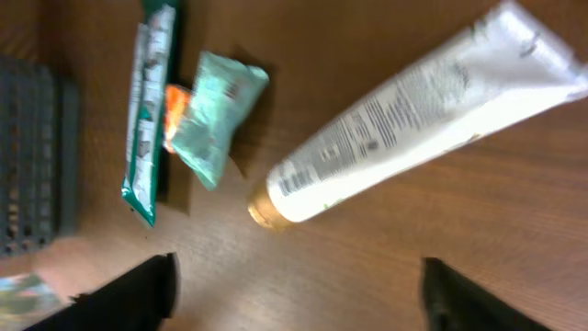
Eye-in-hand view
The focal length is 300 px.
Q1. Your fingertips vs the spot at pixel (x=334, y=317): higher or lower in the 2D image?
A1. Higher

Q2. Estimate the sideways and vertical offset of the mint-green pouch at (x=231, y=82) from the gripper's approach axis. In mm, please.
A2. 60 millimetres to the left, 23 millimetres up

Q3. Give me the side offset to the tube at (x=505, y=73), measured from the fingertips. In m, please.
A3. 0.109 metres to the right

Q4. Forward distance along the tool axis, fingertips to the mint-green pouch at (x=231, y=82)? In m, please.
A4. Roughly 0.226 metres

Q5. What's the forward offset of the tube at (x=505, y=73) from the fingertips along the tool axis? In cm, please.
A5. Roughly 8.6 centimetres

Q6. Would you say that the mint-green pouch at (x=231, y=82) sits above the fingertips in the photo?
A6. Yes

